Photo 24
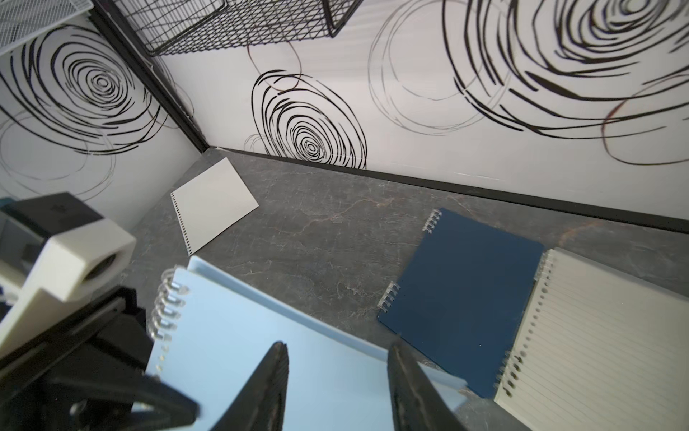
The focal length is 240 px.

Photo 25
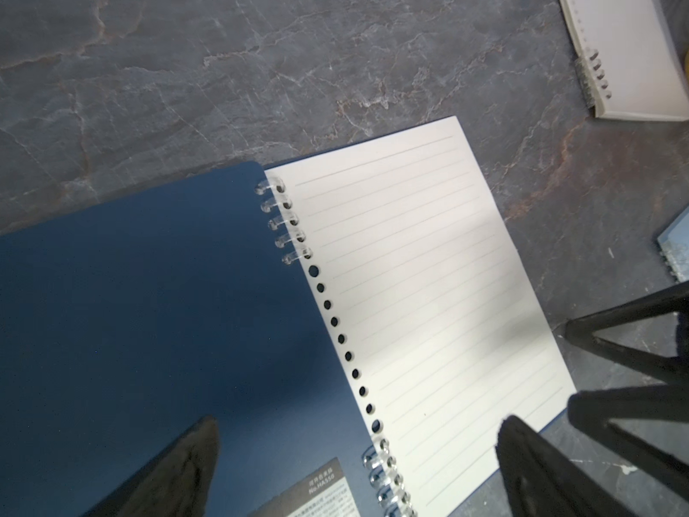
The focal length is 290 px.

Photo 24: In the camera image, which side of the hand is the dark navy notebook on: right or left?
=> right
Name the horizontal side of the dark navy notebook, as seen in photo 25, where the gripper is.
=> right
